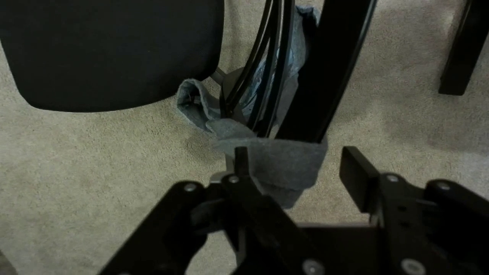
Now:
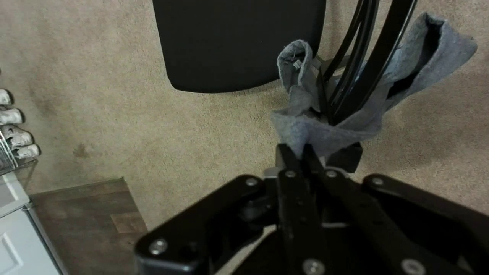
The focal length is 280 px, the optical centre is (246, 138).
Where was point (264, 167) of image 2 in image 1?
[167, 185]
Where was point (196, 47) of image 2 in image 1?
[60, 54]
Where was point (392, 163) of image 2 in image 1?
hidden
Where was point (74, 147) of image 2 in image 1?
out of view
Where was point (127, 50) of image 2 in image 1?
out of view
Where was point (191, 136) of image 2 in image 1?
[72, 156]
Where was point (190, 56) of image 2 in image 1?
[51, 65]
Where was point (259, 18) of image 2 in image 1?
[145, 23]
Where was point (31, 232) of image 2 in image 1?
out of view
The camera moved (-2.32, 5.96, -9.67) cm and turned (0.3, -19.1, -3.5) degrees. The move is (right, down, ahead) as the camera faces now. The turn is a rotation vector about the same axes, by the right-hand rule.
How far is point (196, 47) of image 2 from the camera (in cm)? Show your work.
Match in image 1: (60, 54)
Lens distortion: small
Corrected for the turn = (60, 54) rotated by (-0.3, 19.1, 3.5) degrees = (178, 60)
Parallax in x = 178 − 196 = -18 px
Pixels from centre = 178 − 246 = -68 px
Depth = (focal length × move right − pixels from centre × move ahead) ÷ parallax = (280 × (-2.32) − (-68) × (-9.67)) ÷ (-18) = (-649.6 − 657.56) ÷ (-18) = -1307.16 ÷ (-18) = 72.6 cm
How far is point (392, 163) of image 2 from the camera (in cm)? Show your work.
Match in image 1: hidden, so can't triangulate
Depth ≈ 110.6 cm
